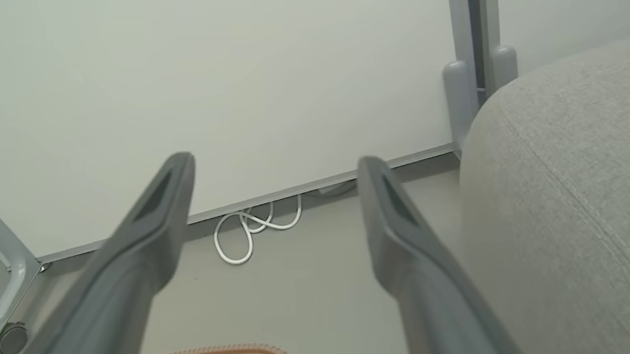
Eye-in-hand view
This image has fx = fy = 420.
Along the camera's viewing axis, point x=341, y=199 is 87.6 centimetres out.
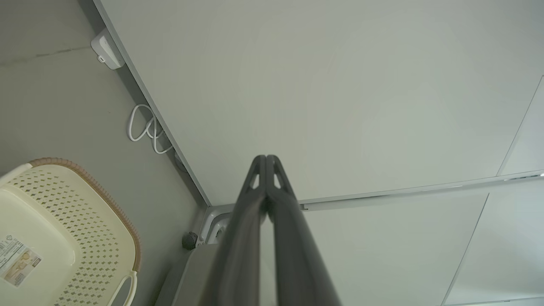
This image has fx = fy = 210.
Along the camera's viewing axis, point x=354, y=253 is 106.9 centimetres out.
